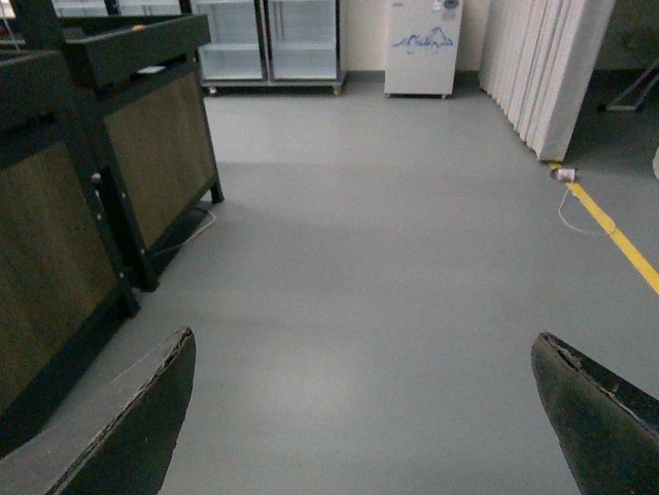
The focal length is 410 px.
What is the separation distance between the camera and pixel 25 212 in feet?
2.81

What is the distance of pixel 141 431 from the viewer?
7.5 centimetres

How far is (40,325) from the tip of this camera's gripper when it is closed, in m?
1.04

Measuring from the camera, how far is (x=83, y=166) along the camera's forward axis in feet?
3.32

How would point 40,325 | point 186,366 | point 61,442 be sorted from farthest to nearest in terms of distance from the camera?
1. point 40,325
2. point 186,366
3. point 61,442

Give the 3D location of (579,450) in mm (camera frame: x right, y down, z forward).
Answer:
(51, 41, 83)

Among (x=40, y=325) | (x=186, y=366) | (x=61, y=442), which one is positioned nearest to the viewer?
(x=61, y=442)

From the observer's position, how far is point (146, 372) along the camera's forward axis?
79 millimetres

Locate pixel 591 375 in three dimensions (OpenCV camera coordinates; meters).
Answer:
(0.052, 0.024, 0.080)

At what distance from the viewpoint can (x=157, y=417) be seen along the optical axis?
0.263ft

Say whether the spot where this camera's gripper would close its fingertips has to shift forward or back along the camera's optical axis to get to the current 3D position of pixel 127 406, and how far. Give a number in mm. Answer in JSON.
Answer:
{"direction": "back", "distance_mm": 30}

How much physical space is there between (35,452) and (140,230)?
1.28 metres

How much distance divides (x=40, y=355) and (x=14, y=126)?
490 millimetres

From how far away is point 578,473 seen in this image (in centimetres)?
8.4

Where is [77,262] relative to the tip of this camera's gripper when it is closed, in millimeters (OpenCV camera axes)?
(-630, 2, 903)

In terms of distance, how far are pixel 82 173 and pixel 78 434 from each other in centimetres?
112.9

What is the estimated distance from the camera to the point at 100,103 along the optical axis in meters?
1.05

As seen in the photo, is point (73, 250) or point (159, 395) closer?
point (159, 395)

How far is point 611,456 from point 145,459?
0.287 ft

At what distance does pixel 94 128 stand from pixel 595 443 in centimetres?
120.3

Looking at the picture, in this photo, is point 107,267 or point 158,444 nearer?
point 158,444

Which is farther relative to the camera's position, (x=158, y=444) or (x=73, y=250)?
(x=73, y=250)

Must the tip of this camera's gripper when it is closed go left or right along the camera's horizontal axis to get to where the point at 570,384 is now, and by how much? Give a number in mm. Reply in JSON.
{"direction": "right", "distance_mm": 42}

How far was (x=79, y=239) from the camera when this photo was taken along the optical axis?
100.9cm

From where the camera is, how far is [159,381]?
80 millimetres

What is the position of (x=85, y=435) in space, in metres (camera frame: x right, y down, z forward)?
(-0.039, 0.029, 0.064)

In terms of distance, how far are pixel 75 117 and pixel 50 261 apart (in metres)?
0.35
